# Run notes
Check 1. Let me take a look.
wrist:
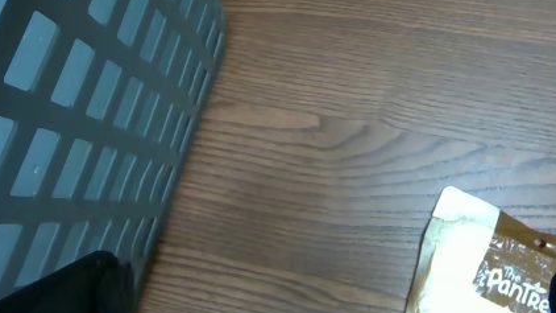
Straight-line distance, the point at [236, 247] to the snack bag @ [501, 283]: 200 millimetres.
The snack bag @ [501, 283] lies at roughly 302 millimetres from the camera.
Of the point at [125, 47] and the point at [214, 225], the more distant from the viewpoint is the point at [214, 225].
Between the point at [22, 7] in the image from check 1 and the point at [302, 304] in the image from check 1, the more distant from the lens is the point at [302, 304] in the image from check 1.
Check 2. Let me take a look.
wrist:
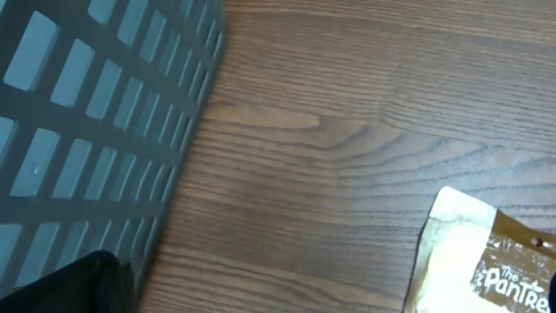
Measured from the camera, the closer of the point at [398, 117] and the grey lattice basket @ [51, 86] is the grey lattice basket @ [51, 86].
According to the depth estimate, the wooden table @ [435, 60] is 336 millimetres from the camera.
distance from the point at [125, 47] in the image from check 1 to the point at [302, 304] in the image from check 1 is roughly 218 millimetres
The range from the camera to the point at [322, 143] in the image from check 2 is 344 millimetres.
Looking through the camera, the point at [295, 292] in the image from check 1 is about 330 millimetres away.
